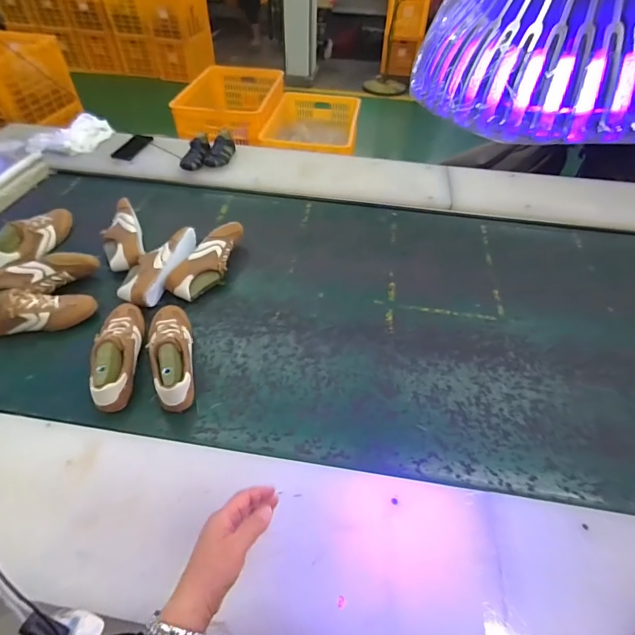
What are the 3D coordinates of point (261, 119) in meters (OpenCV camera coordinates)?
(-0.268, -0.955, 1.876)

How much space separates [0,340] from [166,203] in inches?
24.43

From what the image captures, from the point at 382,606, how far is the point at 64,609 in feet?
1.378

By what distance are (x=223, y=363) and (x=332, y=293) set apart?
330 mm

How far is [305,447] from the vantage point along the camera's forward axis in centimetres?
71.4

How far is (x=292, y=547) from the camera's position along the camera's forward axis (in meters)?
0.567

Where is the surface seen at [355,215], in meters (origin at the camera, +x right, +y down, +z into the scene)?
(0.122, -0.325, 1.233)

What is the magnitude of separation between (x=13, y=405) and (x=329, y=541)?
0.650 meters

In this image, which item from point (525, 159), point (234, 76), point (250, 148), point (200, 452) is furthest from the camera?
point (234, 76)

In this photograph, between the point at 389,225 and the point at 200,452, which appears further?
the point at 389,225

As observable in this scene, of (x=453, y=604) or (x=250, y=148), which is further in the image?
(x=250, y=148)

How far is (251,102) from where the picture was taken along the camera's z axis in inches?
89.69

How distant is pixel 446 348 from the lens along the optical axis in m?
0.878

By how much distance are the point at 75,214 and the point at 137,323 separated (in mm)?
587

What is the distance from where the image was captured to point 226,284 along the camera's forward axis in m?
1.009

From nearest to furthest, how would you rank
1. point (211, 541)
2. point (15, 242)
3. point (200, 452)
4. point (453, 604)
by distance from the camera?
point (211, 541), point (453, 604), point (200, 452), point (15, 242)

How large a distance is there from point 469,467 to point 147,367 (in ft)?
2.152

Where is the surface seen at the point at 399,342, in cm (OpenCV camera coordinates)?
(18.9, 5.7, 89.0)

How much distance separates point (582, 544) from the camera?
22.47 inches

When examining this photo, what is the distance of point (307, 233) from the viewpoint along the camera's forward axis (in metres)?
1.164

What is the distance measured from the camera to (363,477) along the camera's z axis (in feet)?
2.081

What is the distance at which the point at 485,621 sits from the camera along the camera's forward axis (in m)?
0.518

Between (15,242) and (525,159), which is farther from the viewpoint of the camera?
(525,159)
